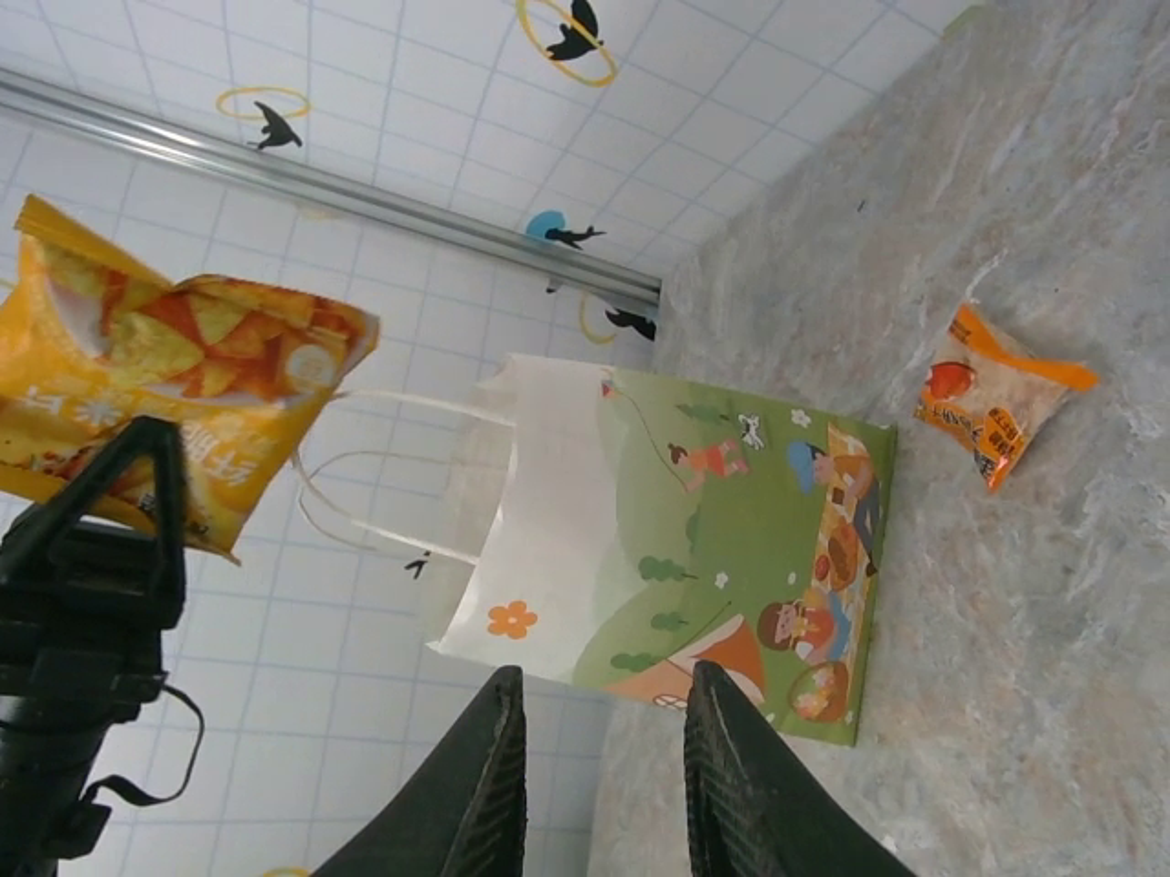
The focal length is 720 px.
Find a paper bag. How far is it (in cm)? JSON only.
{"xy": [704, 549], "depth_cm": 37.7}
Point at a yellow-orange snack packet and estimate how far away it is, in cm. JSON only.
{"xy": [174, 393], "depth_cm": 27.7}
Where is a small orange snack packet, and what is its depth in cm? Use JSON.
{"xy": [997, 393], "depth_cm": 37.9}
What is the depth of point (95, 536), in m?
0.293
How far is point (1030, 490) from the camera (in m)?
0.371
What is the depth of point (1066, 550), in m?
0.346
